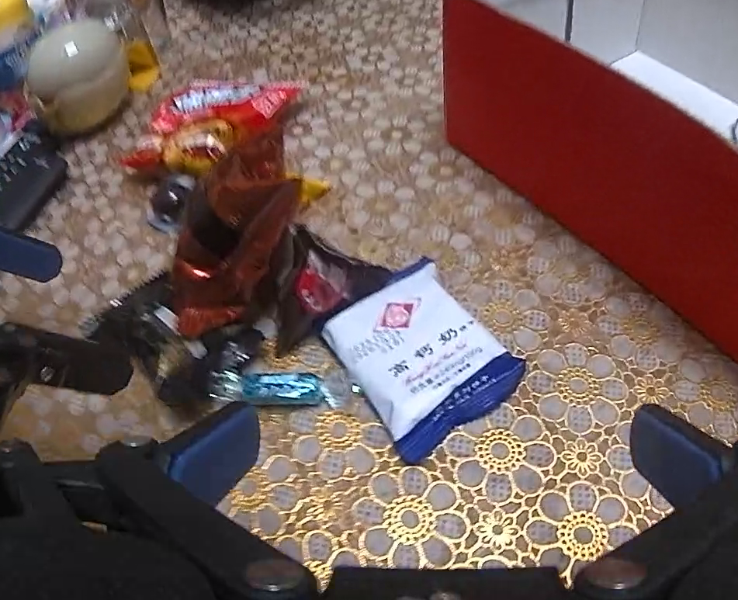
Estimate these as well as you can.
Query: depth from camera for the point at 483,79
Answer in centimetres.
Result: It's 27.5 centimetres away.
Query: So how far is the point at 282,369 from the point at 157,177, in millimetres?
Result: approx 182 millimetres
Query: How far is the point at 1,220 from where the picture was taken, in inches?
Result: Approximately 13.1 inches.
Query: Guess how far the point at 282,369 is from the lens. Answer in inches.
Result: Roughly 10.2 inches from the viewpoint.
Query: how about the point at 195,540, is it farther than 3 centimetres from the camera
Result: yes
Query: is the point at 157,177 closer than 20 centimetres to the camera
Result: no
